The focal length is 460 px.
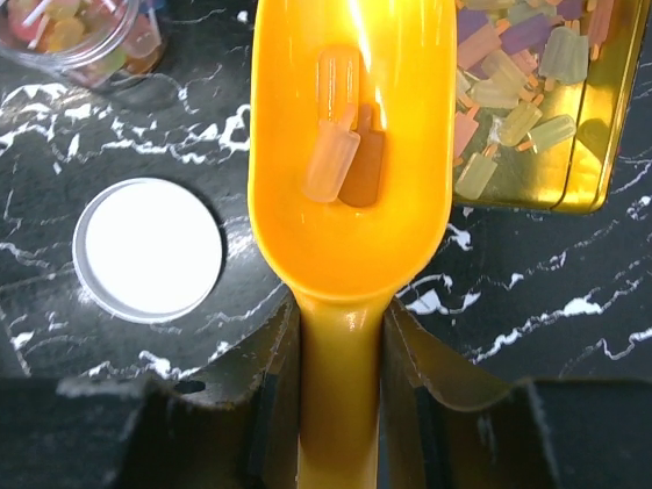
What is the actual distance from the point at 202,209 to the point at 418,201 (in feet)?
0.61

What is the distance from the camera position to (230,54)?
0.27m

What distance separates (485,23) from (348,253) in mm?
206

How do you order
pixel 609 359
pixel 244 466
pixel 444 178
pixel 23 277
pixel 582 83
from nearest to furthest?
pixel 244 466, pixel 444 178, pixel 582 83, pixel 23 277, pixel 609 359

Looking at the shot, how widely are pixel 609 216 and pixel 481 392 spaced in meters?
0.29

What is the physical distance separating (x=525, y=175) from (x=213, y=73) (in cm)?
19.8

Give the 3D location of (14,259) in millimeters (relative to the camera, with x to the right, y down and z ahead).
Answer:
(-188, 9, 281)

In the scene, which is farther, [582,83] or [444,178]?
[582,83]

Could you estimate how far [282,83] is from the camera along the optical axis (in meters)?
0.13

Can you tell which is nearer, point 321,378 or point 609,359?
point 321,378

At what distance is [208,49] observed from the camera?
272 mm

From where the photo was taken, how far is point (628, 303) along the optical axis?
30.7 cm

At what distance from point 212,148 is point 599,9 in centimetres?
23.8

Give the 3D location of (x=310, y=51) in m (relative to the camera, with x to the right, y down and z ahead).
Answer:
(-0.004, -0.054, 0.127)

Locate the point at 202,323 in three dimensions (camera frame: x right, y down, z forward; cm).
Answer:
(-7.8, 5.0, 29.2)

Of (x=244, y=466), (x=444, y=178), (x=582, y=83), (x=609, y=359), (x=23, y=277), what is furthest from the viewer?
(x=609, y=359)

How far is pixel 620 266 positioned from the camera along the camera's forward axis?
303mm

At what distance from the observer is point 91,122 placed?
0.27m

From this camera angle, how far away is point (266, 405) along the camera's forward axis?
0.08 m

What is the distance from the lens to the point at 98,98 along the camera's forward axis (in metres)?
0.27

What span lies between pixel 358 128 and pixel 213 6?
0.20m

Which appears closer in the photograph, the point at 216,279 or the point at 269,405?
the point at 269,405

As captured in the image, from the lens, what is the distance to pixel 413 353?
0.09 m
